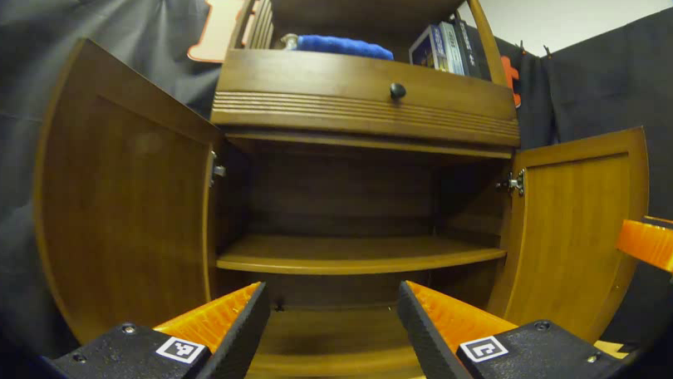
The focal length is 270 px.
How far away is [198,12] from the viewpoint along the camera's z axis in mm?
638

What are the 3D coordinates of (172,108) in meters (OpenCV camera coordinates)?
(-0.160, -0.085, 0.211)

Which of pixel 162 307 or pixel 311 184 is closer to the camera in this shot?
pixel 162 307

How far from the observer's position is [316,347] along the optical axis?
0.48 m

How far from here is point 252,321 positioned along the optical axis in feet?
0.38

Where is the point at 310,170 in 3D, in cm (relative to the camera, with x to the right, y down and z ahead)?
(-6.6, -5.3, 66.6)

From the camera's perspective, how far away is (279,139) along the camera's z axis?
0.36m

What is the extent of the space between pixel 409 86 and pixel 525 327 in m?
0.40

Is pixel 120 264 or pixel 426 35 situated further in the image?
pixel 426 35

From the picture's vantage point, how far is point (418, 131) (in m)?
0.38

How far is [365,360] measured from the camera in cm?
43.2

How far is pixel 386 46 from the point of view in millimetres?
697

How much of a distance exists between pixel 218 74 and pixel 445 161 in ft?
2.32

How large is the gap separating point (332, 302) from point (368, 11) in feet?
3.15

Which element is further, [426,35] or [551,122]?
[551,122]

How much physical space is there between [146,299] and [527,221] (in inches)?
21.78

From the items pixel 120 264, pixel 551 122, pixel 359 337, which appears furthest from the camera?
pixel 551 122

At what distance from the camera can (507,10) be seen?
42.39 inches

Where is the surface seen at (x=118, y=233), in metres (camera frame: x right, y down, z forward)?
(-0.166, 0.044, 0.151)

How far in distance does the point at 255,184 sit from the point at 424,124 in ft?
1.47

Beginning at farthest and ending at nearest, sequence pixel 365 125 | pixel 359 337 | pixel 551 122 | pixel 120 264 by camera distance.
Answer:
pixel 551 122, pixel 359 337, pixel 365 125, pixel 120 264

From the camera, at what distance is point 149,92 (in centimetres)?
16.9

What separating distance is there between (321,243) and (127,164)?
450 millimetres
